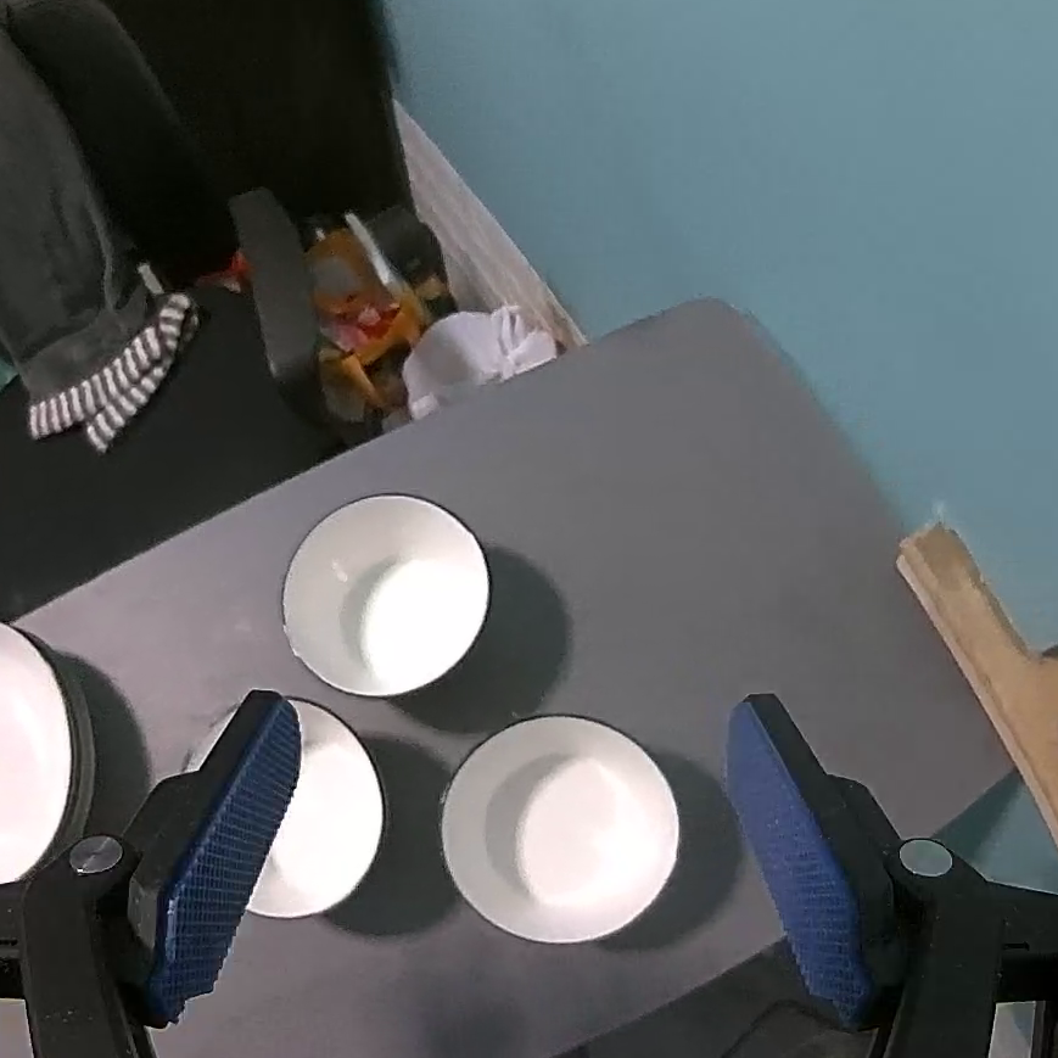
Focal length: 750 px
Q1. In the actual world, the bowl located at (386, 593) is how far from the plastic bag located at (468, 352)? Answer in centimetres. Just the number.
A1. 51.5

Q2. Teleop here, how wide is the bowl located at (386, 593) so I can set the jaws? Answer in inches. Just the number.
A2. 4.3

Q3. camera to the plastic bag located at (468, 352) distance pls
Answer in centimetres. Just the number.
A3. 87.7

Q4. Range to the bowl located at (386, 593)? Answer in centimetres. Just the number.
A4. 42.2

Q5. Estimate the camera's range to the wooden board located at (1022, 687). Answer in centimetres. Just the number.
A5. 34.5

